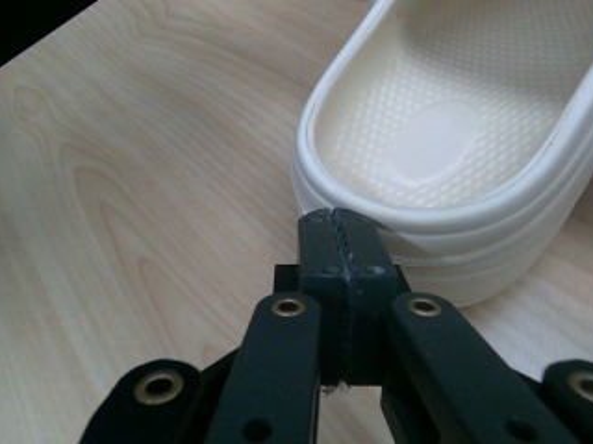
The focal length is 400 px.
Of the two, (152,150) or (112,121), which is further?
(112,121)

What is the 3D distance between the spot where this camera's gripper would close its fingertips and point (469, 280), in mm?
41

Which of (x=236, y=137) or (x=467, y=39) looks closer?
(x=467, y=39)

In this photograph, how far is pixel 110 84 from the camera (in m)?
0.278

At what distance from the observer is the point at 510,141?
14.0 cm

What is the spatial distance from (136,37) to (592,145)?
0.302 meters

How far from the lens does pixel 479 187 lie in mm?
130

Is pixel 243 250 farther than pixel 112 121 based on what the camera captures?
No

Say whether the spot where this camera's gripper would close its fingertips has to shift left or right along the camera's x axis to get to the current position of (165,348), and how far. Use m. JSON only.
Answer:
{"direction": "left", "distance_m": 0.064}

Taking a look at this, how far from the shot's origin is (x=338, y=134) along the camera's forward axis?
15.7 cm

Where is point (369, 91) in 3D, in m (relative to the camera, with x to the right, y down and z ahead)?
(0.030, -0.054, 0.167)

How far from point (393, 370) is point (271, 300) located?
0.026 meters

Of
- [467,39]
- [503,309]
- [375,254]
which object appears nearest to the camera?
[375,254]

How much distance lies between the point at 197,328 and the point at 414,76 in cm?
14.1

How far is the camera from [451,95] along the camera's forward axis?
0.165 meters

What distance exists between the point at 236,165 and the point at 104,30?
203 millimetres

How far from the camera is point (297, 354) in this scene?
0.061 m

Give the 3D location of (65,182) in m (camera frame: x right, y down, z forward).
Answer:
(-0.137, -0.024, 0.239)

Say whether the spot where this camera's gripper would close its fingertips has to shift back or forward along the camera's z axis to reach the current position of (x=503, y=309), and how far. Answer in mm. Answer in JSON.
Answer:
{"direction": "forward", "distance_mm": 31}

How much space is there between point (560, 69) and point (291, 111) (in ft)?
0.405

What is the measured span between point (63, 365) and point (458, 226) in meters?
0.175

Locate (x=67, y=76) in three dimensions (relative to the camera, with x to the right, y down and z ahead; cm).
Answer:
(-16.9, -10.8, 29.8)

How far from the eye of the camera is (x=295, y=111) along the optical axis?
0.717 feet

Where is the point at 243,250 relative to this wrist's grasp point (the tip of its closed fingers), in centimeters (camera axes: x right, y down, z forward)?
(-3.3, 0.7, 7.1)

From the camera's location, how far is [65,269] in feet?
0.672

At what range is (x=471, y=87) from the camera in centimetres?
16.3

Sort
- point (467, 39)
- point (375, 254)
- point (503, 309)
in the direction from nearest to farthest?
point (375, 254) → point (503, 309) → point (467, 39)
